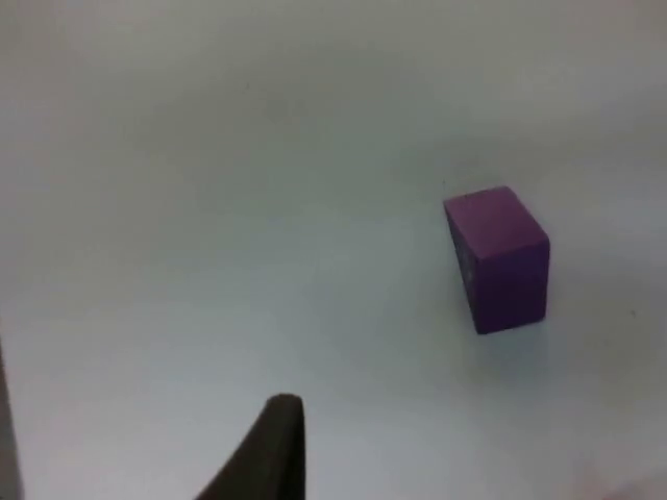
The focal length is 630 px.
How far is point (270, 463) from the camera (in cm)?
9.0
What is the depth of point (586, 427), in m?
0.26
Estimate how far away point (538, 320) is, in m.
0.27
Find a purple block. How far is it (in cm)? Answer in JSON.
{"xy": [501, 244], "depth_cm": 23.5}
